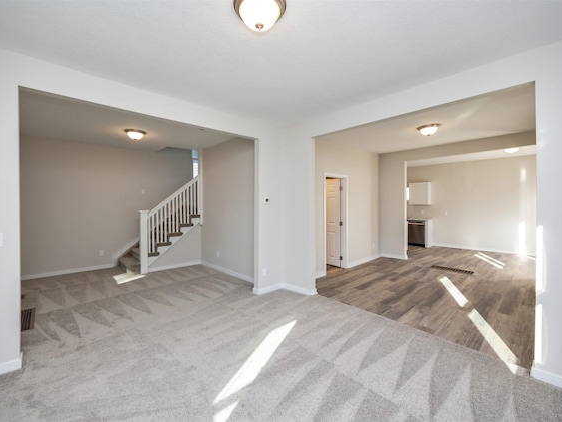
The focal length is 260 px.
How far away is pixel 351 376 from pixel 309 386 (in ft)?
1.29

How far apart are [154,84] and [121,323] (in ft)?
9.44

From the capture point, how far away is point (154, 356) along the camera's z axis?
243 cm

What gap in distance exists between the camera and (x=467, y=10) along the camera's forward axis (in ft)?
6.08

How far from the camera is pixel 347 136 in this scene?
511 cm

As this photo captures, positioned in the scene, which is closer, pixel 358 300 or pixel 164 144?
pixel 358 300

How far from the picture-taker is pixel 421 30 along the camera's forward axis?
2044 millimetres

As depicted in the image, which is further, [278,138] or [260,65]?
[278,138]

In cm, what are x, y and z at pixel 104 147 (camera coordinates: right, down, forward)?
(-410, -147, 579)

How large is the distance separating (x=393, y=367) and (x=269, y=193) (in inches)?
115

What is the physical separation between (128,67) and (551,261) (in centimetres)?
420

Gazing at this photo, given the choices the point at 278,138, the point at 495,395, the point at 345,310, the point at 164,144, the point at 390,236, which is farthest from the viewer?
the point at 390,236

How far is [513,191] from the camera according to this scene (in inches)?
304

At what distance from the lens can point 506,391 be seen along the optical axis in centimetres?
209

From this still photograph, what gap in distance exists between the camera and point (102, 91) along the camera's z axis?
269cm

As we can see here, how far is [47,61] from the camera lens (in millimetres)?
2369

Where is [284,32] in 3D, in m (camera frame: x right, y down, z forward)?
(0.02, -1.40, 2.02)

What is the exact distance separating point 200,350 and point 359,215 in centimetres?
493

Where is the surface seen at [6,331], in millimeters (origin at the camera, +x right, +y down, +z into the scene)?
(-2402, 1050, 2145)

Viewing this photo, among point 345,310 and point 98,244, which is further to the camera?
point 98,244

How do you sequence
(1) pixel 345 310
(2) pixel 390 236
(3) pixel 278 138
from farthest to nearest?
(2) pixel 390 236, (3) pixel 278 138, (1) pixel 345 310

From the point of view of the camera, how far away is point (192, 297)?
401 cm

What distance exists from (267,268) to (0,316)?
3.13 metres
